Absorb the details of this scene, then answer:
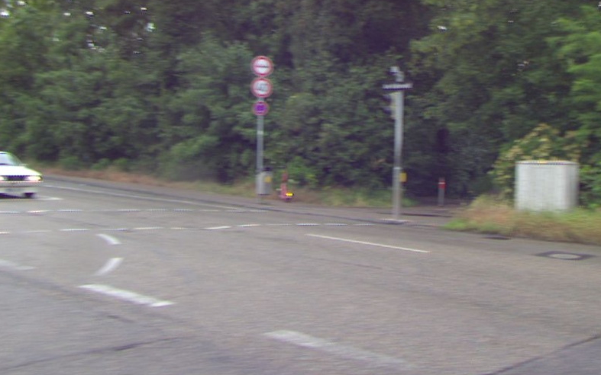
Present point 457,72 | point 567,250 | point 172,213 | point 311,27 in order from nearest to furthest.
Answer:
point 567,250 < point 172,213 < point 457,72 < point 311,27

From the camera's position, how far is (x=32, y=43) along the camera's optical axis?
44763mm

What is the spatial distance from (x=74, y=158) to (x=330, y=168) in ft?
57.7

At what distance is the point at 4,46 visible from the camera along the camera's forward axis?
45022 millimetres

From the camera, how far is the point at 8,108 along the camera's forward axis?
1918 inches

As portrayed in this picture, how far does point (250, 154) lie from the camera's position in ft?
97.1

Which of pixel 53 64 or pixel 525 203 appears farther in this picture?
pixel 53 64

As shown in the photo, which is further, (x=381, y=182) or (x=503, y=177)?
(x=381, y=182)

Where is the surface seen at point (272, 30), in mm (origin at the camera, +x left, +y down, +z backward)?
(1632, -8652, -42623)

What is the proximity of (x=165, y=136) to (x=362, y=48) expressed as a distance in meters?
9.78

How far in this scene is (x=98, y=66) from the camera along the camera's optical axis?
1540 inches

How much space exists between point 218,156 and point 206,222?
15.7m

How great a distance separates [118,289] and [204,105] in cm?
2358

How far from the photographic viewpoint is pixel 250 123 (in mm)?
29925

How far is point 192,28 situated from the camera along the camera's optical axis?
38038 millimetres

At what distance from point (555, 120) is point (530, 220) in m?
8.82

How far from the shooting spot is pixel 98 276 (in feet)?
29.0

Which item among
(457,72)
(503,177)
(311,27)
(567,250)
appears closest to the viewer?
(567,250)

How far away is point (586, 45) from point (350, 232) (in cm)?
1030

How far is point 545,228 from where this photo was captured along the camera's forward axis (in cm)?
1460

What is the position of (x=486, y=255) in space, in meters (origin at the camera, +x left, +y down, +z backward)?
(-2.67, 0.93, -10.79)

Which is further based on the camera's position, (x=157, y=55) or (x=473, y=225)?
(x=157, y=55)

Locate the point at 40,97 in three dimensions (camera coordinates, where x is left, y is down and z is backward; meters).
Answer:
(15.65, -5.24, -45.05)
